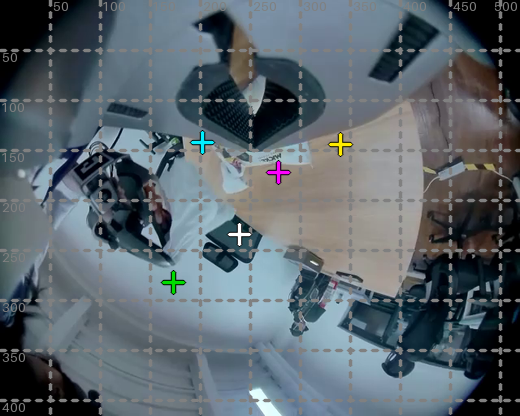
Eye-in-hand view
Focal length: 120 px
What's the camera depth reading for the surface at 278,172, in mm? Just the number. 226
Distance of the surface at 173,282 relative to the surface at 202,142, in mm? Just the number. 1691
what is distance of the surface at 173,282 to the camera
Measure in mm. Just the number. 1212
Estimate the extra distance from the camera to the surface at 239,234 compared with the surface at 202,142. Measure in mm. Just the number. 846
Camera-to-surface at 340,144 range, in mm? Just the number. 115
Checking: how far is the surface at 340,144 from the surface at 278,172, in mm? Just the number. 124
